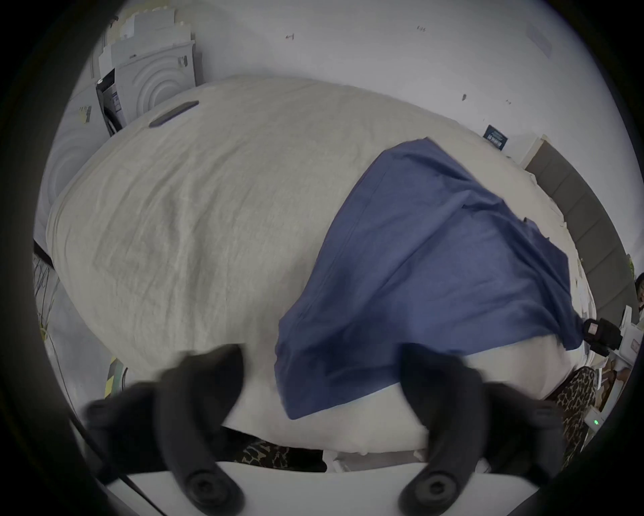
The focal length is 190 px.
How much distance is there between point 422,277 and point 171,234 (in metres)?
0.254

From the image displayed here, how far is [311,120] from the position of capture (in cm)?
30.1

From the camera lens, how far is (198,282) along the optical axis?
0.443 feet

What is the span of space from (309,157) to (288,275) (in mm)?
173

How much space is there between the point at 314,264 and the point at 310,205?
68mm

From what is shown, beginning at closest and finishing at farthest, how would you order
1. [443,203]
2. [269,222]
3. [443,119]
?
[269,222] < [443,203] < [443,119]

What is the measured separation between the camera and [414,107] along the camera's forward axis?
0.623 metres

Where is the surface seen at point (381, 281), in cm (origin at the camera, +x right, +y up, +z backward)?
(5.0, -2.0, -15.7)

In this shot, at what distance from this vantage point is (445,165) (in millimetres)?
261

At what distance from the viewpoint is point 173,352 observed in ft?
0.344

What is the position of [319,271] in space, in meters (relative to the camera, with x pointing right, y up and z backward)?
(-0.002, -0.011, -0.151)

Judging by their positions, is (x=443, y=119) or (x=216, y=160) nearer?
(x=216, y=160)

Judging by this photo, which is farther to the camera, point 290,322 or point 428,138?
point 428,138

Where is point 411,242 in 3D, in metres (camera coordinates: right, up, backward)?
(0.091, 0.016, -0.181)

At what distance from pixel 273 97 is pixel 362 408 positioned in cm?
63.4

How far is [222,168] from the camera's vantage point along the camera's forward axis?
0.675 feet

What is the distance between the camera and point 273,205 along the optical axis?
0.603ft

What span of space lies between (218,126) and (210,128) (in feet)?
0.057

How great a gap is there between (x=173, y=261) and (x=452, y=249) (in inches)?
11.77

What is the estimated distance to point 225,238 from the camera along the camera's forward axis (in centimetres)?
15.9

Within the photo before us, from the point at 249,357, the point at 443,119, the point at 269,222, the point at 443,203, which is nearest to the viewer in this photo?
the point at 249,357

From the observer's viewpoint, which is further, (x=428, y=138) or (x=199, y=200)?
(x=428, y=138)

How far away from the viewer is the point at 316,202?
0.636 feet
